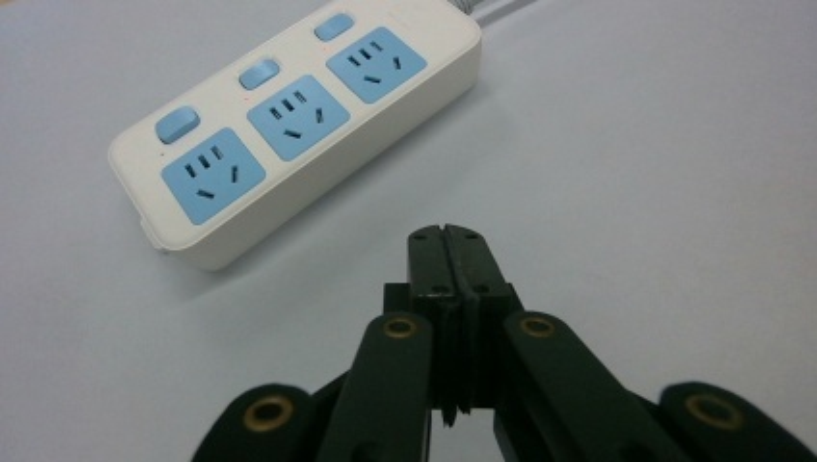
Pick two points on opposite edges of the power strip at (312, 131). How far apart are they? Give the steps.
Real span ≈ 7.4 cm
Edges: (260, 48), (342, 178)
Span in pixels = sqrt((342 - 260)^2 + (178 - 48)^2) = 154 px
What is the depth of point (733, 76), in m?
0.207
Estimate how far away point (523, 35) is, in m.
0.225
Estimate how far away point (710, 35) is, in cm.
21.8
